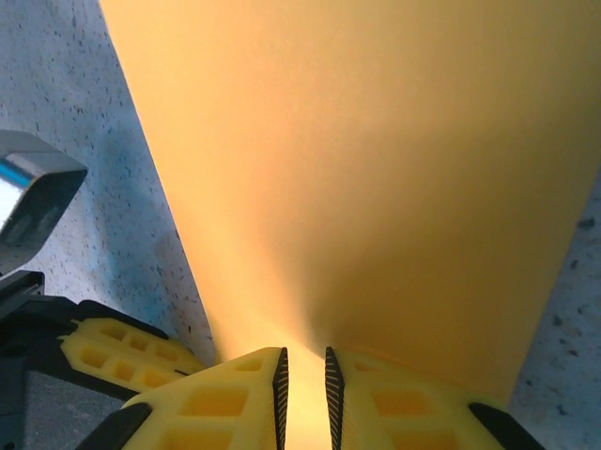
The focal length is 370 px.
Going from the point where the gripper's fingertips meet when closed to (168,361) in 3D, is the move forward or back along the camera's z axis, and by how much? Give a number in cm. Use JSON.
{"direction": "forward", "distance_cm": 5.5}

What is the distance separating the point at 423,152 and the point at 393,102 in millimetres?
13

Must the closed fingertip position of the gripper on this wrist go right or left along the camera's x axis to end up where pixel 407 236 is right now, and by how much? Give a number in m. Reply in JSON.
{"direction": "right", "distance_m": 0.024}

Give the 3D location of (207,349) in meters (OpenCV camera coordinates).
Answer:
(-0.040, 0.050, 0.153)

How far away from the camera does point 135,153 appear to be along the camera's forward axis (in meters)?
0.155

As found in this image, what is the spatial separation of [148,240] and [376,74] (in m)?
0.123

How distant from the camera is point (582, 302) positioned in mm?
67

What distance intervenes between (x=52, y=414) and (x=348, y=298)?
100mm

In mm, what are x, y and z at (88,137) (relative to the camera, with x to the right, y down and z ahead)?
(-105, -45, 179)

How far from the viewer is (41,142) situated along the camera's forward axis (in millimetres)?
126

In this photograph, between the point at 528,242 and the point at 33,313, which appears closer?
the point at 528,242

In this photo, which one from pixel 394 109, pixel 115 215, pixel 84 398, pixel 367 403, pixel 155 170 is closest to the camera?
pixel 367 403

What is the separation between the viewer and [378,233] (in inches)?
3.67

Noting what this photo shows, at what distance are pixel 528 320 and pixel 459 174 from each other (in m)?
0.033

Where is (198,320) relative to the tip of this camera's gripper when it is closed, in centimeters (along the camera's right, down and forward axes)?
(-4.4, 0.3, 5.9)

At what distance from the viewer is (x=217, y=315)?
0.467ft

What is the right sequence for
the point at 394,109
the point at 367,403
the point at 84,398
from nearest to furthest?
the point at 367,403, the point at 394,109, the point at 84,398

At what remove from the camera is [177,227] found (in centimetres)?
14.7

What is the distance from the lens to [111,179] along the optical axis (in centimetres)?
17.4

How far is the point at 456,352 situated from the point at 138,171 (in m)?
0.138

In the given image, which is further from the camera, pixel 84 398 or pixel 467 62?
pixel 84 398

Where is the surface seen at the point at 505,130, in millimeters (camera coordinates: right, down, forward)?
(40, -19, 72)

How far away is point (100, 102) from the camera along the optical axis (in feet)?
0.538

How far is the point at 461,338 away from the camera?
84mm

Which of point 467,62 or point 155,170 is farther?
point 155,170

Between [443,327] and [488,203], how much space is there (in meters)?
0.031

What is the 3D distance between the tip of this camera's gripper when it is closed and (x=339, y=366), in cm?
1.8
